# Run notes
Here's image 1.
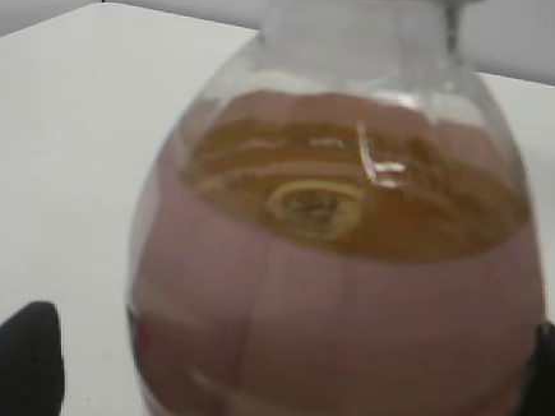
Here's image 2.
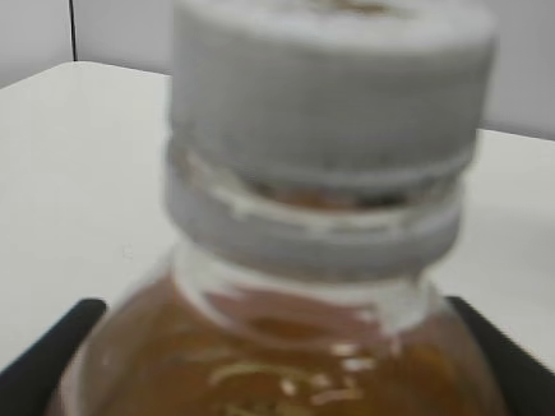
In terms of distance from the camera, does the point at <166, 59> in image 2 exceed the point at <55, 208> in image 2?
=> yes
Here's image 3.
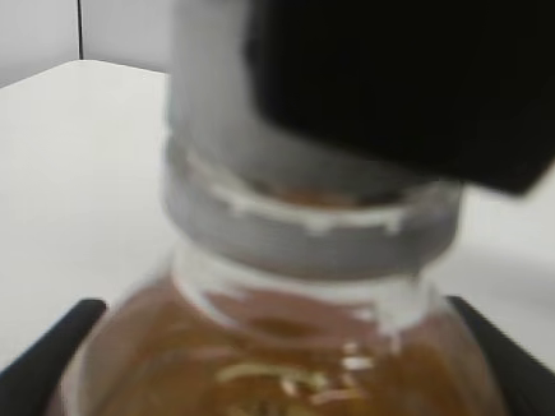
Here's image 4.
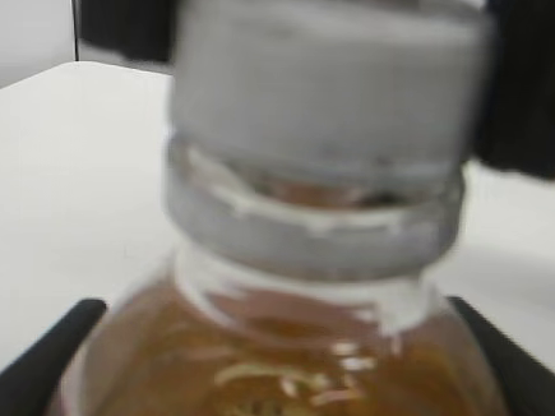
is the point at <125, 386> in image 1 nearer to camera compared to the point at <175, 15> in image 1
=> yes
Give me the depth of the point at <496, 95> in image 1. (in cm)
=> 54.0 centimetres
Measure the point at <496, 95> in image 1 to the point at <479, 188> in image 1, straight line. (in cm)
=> 17.8 centimetres
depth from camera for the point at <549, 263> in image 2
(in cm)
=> 38.4 centimetres
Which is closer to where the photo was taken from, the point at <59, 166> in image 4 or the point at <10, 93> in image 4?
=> the point at <59, 166> in image 4
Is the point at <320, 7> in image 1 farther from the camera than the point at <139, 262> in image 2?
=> yes
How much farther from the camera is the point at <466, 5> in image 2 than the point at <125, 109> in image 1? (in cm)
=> 9.1 centimetres
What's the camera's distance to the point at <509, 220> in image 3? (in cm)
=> 43.0 centimetres
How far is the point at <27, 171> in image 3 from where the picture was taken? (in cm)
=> 43.8 centimetres
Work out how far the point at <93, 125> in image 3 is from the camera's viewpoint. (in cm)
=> 52.1 centimetres
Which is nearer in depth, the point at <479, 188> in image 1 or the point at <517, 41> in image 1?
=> the point at <479, 188> in image 1
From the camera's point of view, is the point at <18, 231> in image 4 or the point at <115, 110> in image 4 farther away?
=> the point at <115, 110> in image 4
